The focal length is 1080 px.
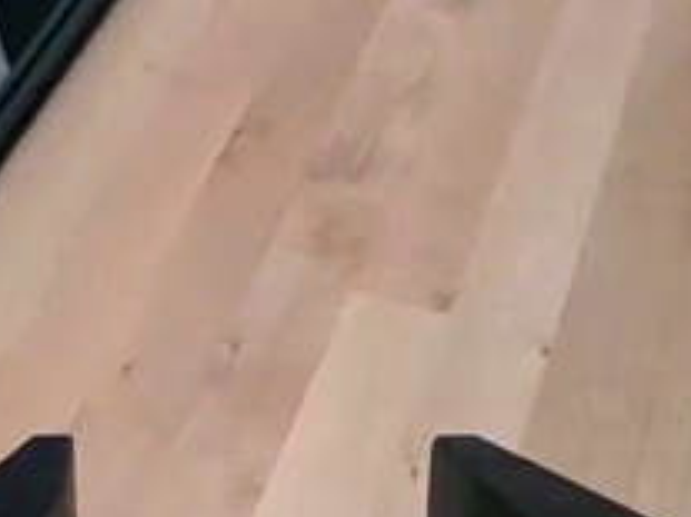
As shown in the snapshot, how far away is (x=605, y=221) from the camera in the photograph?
0.551 m

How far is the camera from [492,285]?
527mm

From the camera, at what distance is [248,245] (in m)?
0.543

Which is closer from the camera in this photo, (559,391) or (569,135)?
(559,391)

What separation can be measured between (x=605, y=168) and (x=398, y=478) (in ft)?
0.663

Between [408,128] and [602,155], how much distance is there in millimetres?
97

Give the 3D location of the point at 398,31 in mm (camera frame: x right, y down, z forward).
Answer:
(27, -129, 639)

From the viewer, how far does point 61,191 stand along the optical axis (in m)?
0.567

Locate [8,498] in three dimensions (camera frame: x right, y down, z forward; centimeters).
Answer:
(-2.8, 2.0, 8.6)

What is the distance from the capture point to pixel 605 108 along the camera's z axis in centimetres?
59.7

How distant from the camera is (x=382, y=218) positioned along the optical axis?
0.553 meters

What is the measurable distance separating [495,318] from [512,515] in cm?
43.2

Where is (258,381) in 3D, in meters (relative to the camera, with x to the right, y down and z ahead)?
(-0.041, 0.057, 0.494)

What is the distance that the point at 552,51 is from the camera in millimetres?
625

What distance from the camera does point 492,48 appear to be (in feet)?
2.056

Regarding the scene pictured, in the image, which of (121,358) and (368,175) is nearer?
(121,358)

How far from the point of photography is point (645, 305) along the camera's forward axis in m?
0.520

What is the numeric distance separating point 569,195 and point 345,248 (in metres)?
0.113

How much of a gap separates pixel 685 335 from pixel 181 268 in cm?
23.2

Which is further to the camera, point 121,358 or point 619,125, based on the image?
point 619,125

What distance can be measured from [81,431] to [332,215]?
0.552 ft
